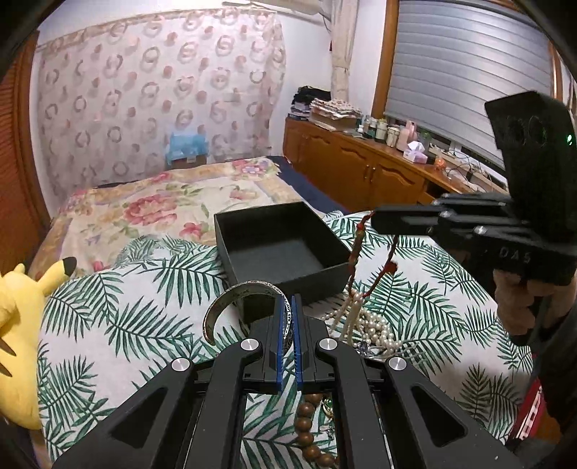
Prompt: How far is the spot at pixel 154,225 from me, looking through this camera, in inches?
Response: 30.2 in

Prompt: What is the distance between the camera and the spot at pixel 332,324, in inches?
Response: 8.7 in

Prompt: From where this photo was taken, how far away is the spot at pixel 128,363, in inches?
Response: 6.0 in

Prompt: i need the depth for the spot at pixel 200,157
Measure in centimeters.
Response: 160.3 cm

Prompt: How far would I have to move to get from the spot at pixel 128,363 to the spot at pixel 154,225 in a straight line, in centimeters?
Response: 74.5 cm

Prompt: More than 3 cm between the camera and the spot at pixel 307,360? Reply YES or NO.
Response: YES

